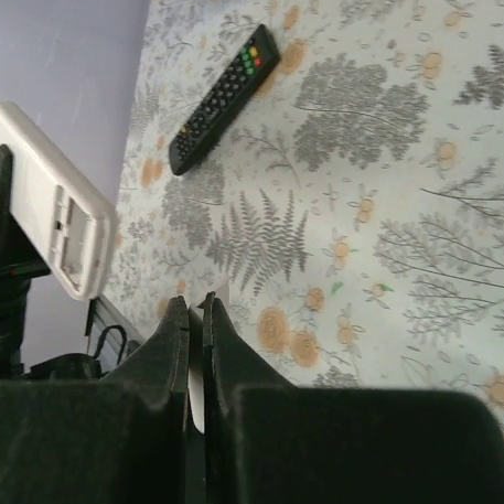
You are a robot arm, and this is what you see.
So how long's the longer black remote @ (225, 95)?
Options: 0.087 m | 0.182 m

0.182 m

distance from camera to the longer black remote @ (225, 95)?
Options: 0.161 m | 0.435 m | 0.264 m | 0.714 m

0.435 m

